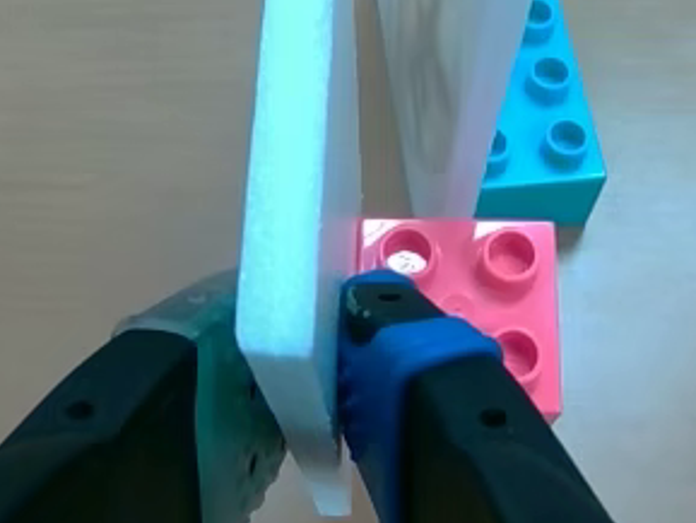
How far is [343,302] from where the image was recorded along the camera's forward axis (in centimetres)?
11.1

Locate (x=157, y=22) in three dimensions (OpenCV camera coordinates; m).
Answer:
(-0.047, -0.060, 0.241)

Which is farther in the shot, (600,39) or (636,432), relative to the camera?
(600,39)

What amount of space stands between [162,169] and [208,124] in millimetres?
16

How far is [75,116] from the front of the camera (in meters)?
0.228

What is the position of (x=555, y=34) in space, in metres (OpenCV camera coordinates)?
(0.046, -0.050, 0.206)

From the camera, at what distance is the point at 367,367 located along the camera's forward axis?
102mm

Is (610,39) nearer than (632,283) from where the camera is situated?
No

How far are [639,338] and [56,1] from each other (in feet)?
0.543

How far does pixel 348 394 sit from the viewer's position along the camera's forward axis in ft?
0.354

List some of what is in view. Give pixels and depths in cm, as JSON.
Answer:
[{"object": "small white leaf card", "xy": [304, 46], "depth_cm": 8.2}]

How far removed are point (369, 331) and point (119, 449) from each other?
0.106 feet

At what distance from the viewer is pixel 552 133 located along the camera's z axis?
0.192m

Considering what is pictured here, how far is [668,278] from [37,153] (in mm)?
148

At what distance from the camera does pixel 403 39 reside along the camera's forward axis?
0.198 metres

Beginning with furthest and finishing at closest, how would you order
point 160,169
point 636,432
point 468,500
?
point 160,169, point 636,432, point 468,500

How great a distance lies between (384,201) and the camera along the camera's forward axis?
218 mm

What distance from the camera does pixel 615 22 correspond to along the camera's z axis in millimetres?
241
